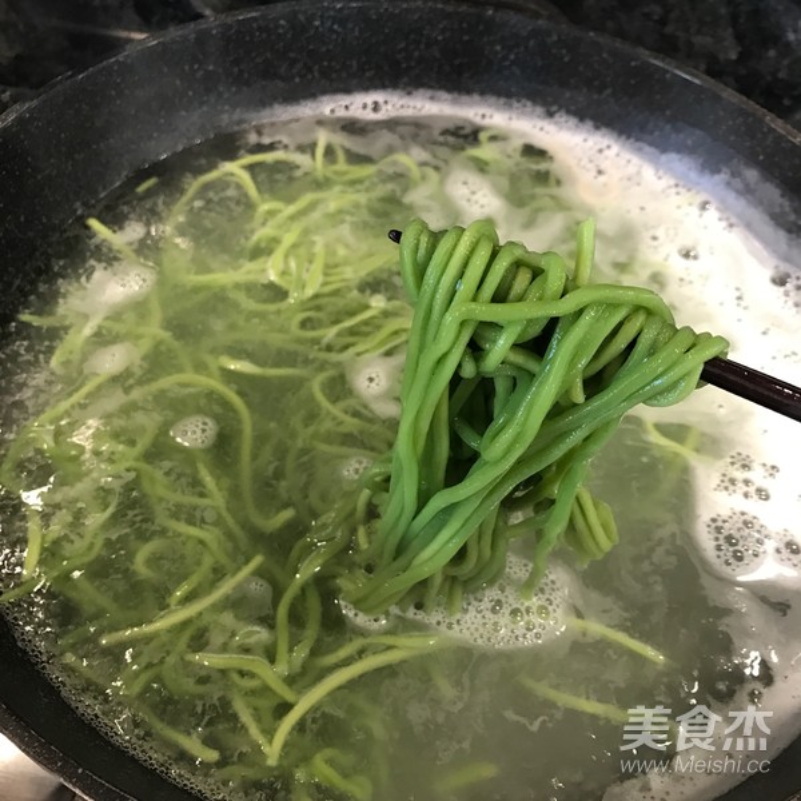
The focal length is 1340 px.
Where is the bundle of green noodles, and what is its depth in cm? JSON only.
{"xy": [511, 407], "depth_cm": 39.7}
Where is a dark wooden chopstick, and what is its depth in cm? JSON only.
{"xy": [737, 381], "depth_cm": 37.4}
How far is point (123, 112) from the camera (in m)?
0.583
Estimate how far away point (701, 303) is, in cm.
57.1
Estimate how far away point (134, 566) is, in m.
0.477
